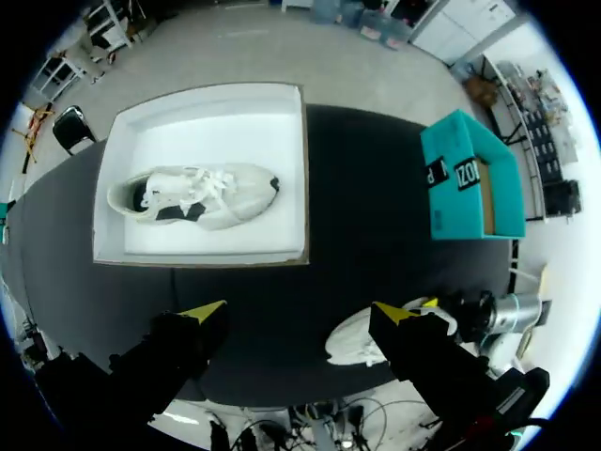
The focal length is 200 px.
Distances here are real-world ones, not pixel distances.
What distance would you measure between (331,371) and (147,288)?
0.433 metres

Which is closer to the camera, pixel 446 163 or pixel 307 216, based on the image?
pixel 307 216

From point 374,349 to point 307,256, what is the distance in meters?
0.217

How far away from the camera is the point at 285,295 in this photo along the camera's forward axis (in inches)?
13.81

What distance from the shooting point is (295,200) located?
13.93 inches

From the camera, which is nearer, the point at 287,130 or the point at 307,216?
the point at 307,216

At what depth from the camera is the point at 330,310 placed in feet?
1.194

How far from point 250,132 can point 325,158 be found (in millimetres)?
158

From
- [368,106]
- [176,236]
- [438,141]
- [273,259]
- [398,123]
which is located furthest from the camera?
[368,106]

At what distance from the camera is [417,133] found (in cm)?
41.6

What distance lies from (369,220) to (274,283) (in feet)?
0.725

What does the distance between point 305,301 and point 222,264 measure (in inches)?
7.26

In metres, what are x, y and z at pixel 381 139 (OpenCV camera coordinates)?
(0.184, -0.211, 0.395)

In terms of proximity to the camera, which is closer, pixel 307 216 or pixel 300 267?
pixel 307 216

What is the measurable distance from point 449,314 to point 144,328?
2.242 feet

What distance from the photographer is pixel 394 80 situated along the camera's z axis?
1313 millimetres

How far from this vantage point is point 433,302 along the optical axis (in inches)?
13.83

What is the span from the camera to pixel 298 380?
1.144ft

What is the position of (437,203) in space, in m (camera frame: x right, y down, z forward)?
(0.317, -0.065, 0.383)

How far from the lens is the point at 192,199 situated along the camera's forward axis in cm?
25.1

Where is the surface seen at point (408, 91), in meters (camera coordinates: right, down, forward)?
(1.022, -1.331, 1.333)

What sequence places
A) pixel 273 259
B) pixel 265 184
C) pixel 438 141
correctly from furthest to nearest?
1. pixel 438 141
2. pixel 265 184
3. pixel 273 259

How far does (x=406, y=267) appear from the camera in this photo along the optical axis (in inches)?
15.58
